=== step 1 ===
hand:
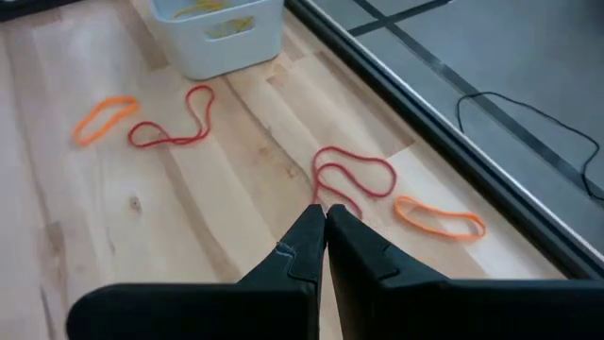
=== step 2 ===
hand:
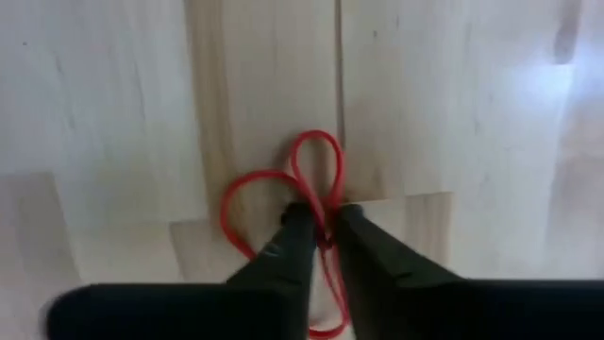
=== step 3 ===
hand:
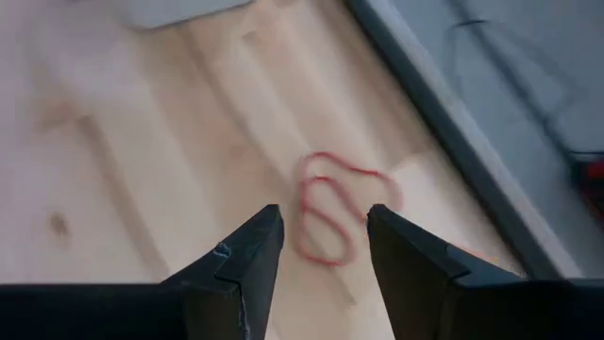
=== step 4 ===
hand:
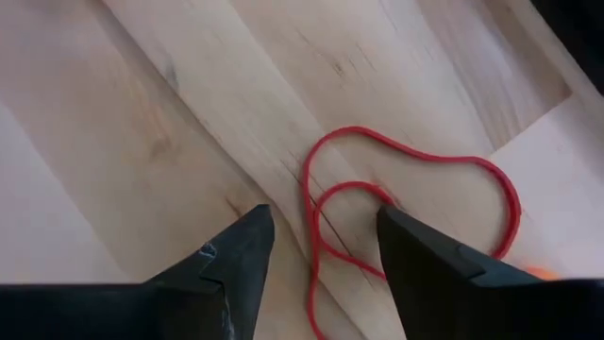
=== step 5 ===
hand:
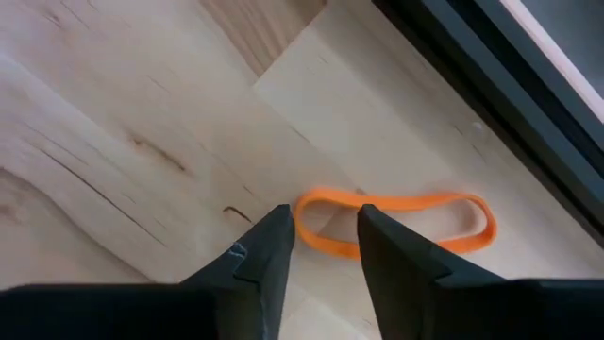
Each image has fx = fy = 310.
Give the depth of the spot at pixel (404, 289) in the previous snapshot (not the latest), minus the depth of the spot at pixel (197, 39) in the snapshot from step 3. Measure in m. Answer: -0.170 meters
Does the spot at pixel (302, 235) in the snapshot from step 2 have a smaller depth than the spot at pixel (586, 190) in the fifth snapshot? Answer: yes
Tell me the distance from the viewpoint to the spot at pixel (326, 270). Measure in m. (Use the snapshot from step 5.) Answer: 0.120 meters
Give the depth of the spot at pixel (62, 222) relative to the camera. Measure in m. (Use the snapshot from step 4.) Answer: 0.106 meters
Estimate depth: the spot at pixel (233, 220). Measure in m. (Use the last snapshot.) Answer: 0.113 meters
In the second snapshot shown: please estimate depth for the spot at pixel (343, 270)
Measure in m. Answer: 0.092 meters
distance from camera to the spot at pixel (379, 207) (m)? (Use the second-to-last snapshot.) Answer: 0.112 meters
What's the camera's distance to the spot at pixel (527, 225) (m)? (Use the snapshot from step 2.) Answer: 0.121 meters
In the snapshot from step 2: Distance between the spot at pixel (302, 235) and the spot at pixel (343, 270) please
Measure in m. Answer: 0.023 meters
